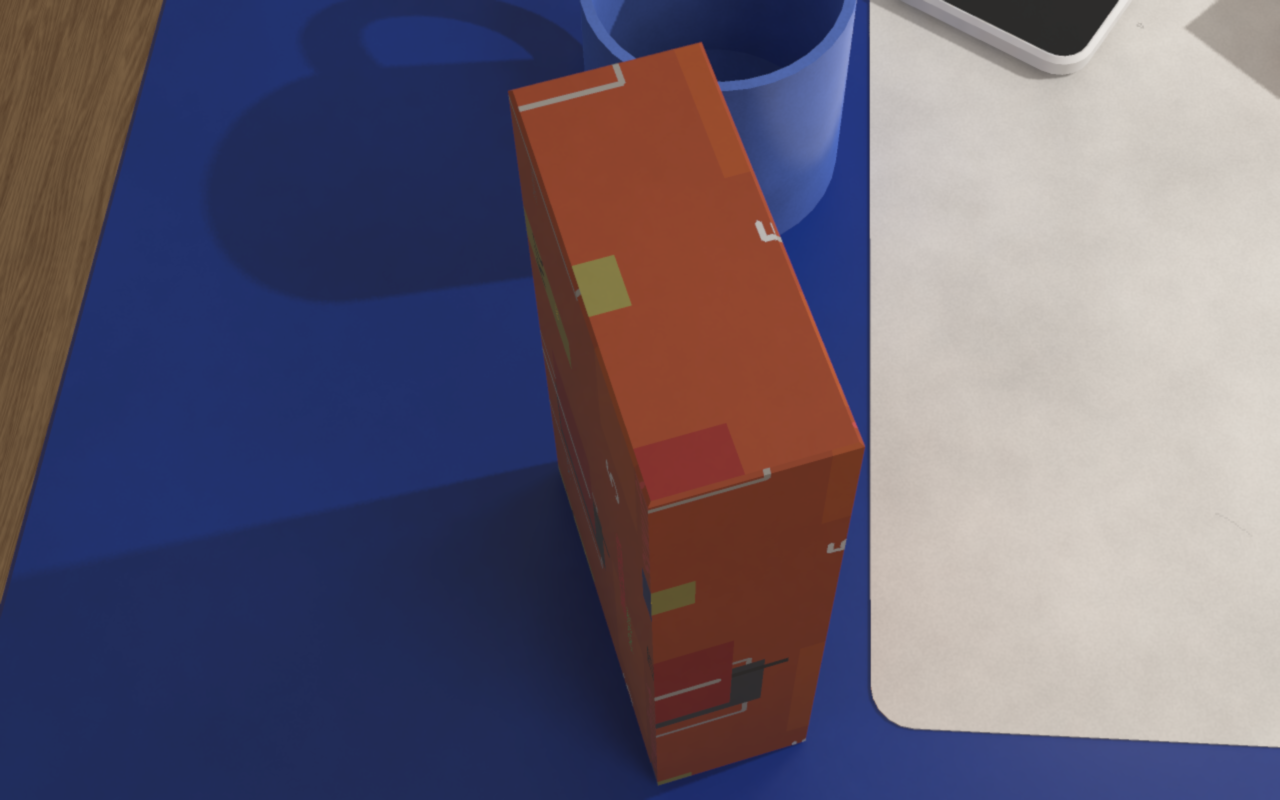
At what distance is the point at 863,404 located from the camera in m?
0.511

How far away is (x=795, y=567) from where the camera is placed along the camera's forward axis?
1.168 ft

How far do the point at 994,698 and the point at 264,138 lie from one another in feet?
0.904

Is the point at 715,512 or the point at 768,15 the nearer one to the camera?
the point at 715,512

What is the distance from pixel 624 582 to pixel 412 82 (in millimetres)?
232

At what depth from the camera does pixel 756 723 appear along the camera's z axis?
0.439 metres

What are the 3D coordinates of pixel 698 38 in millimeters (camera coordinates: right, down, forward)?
(18, -112, 561)

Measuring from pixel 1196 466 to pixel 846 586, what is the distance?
10.4 cm

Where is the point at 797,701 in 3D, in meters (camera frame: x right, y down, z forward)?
(0.038, 0.072, 0.433)

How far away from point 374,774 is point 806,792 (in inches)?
4.34

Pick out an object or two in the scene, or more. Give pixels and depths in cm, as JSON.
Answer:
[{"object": "box", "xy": [686, 404], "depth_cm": 31.9}]

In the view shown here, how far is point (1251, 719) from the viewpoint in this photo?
465mm

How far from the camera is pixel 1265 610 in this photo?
0.479 meters

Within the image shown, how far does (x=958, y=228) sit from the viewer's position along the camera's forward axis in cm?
53.7

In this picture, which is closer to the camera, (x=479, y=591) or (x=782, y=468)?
(x=782, y=468)

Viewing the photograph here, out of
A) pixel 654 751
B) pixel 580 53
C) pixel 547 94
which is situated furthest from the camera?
pixel 580 53

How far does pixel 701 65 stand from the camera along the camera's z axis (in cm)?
35.4

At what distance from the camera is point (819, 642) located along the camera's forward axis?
1.312ft
